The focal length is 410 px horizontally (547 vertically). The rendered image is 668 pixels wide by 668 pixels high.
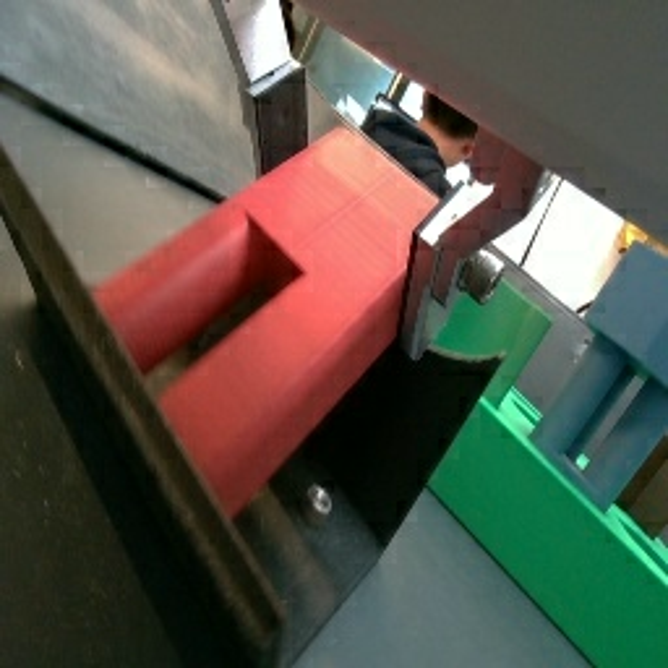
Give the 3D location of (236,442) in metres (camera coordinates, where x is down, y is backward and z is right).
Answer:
(0.019, -0.096, -0.021)

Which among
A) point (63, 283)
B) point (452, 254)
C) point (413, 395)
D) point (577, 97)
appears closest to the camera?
point (577, 97)

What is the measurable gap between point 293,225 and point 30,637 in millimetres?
97

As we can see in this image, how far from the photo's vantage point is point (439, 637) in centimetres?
14.9

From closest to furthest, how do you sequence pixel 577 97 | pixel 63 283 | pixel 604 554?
1. pixel 577 97
2. pixel 63 283
3. pixel 604 554

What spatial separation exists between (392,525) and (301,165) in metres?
0.10

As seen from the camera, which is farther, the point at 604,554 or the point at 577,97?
the point at 604,554

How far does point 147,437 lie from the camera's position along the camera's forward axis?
0.233 ft

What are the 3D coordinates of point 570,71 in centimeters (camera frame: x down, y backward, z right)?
(-3.0, -6.1, 3.7)

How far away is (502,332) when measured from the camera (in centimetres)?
25.2

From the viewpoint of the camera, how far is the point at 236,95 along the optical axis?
444 mm

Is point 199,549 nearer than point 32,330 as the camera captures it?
Yes

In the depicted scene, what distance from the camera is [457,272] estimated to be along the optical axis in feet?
0.37

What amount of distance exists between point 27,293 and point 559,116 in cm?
15.6

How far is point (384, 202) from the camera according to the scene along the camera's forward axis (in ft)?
0.45

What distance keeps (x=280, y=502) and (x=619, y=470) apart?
20.0 cm

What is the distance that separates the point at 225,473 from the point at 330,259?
56 mm

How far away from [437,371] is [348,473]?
0.150ft

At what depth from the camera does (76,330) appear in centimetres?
8.1

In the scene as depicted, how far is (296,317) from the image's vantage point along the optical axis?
11.2 centimetres

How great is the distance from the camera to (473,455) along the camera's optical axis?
0.23m

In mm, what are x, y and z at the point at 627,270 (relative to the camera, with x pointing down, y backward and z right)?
(-26, -218, 163)

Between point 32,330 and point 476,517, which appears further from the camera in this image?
point 476,517
